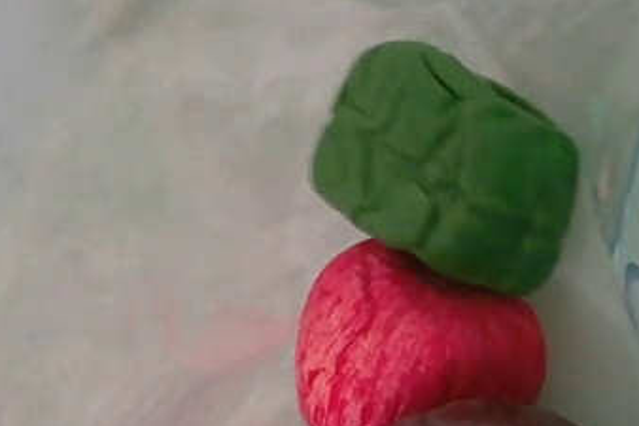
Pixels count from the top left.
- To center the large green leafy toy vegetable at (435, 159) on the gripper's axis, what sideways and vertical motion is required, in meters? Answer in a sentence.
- To center the large green leafy toy vegetable at (435, 159) on the tool axis, the gripper moves 0.034m to the right and 0.026m down.
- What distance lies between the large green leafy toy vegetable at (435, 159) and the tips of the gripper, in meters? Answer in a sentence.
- The separation between the fingertips and the large green leafy toy vegetable at (435, 159) measures 0.124m.
